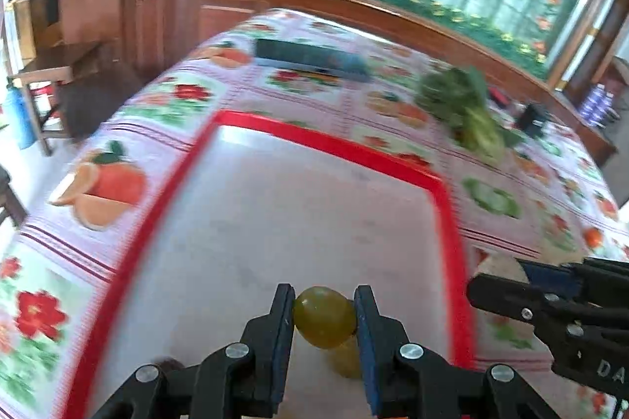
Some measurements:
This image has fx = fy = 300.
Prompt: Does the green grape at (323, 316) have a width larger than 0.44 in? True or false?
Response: true

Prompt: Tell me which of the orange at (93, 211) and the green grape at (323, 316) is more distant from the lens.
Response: the orange

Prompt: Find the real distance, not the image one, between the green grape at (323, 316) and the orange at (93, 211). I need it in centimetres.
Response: 17.1 cm

